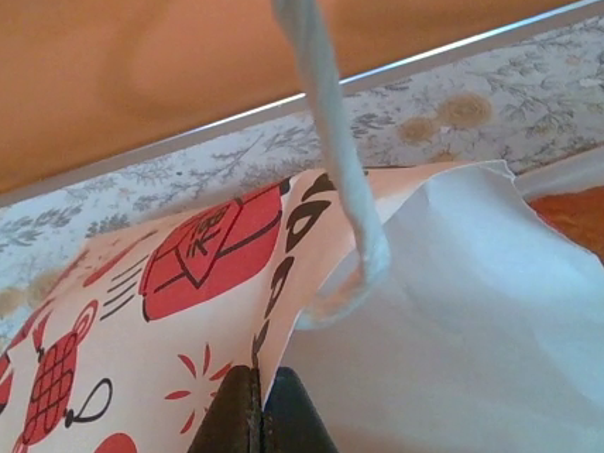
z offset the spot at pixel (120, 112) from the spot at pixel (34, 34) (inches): 3.0
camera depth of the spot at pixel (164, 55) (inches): 18.4
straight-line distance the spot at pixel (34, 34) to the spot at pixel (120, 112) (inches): 4.0
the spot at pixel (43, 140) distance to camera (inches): 19.8
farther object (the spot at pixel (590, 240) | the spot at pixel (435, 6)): spot at pixel (435, 6)
